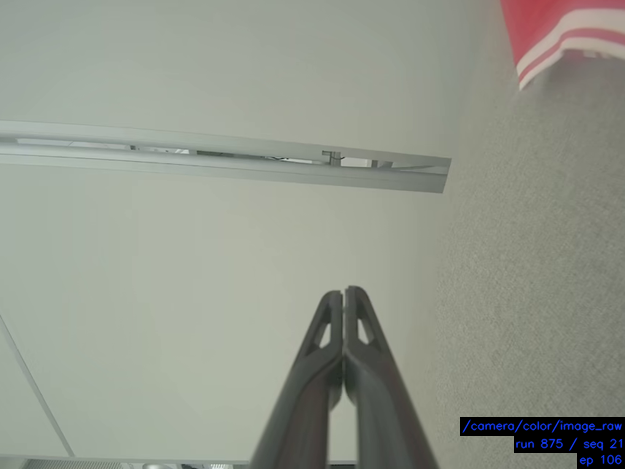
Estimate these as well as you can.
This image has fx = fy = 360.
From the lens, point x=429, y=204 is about 703 millimeters away.
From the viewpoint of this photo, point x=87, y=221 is 776 millimeters away.
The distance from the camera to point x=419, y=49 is 604 millimeters.
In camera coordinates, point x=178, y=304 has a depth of 845 millimeters.
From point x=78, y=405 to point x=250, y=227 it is 768 millimeters.
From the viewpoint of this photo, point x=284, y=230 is 758 millimeters away.
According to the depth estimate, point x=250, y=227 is 761 millimeters from the camera.
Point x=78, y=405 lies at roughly 1010 millimeters from the camera.
